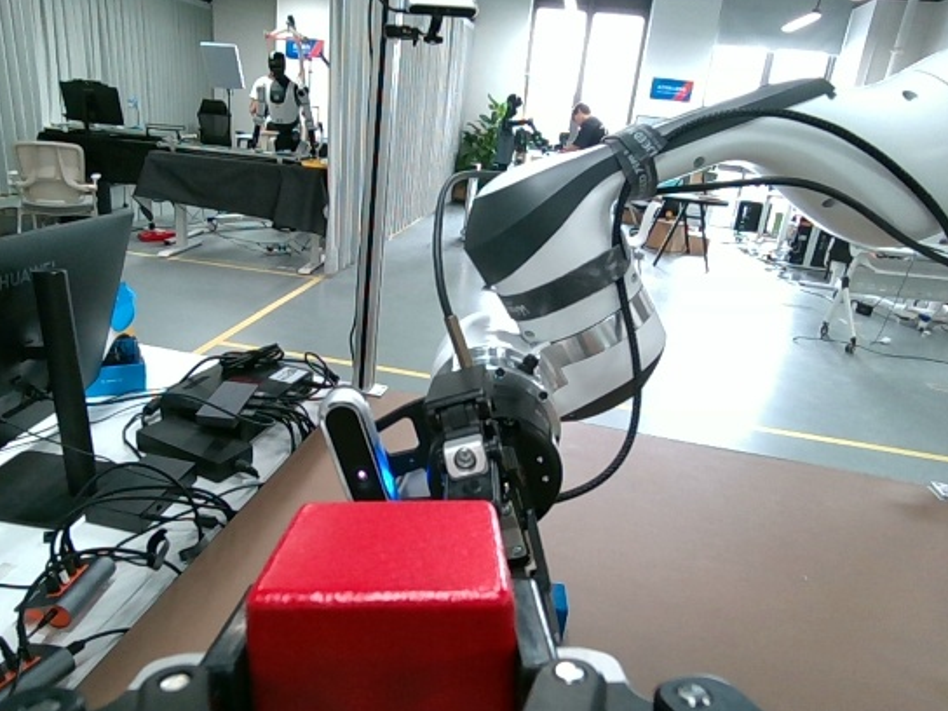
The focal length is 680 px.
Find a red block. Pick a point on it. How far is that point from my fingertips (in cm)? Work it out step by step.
Where the fingertips would meet: at (393, 616), depth ≈ 16.4 cm
Red block: at (382, 610), depth ≈ 11.9 cm
Forward = object depth - fingertip depth = 11.9 - 16.4 = -4.5 cm
Right of the fingertips ≈ 0.1 cm
Down from the fingertips ≈ -1.8 cm
Total distance = √(forward² + right² + down²) = √((-4.5)² + 0.1² + (-1.8)²) = 4.8 cm
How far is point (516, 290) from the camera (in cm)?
47.3
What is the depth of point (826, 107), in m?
0.450
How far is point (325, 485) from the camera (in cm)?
109.5
